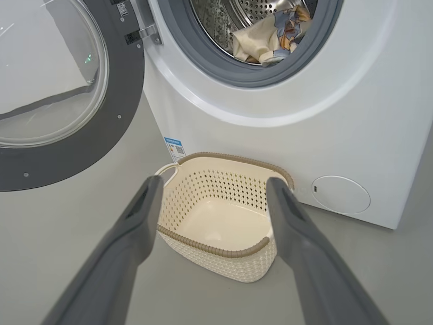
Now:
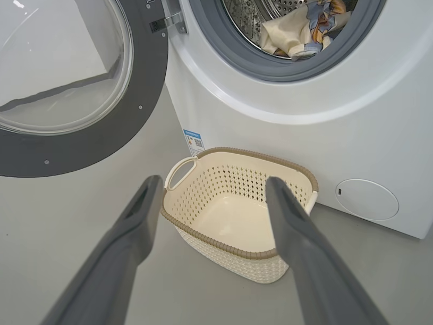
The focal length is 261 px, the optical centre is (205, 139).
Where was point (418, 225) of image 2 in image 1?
[389, 216]
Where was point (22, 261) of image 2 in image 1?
[4, 280]
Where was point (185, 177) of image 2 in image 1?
[167, 184]
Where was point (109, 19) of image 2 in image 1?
[84, 33]
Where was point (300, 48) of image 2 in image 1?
[269, 54]
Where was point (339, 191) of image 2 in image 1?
[315, 189]
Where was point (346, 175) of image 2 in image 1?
[319, 172]
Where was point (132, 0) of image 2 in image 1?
[106, 14]
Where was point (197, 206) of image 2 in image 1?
[181, 212]
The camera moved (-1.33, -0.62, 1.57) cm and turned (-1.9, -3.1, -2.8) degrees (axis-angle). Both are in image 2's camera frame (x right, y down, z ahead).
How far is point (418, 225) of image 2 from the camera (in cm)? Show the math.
Same point in image 1: (389, 216)
Lens distortion: too large to triangulate
Depth ≈ 41.6 cm
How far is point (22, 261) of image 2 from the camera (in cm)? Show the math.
Same point in image 1: (4, 280)
Lens distortion: too large to triangulate
Depth ≈ 63.1 cm
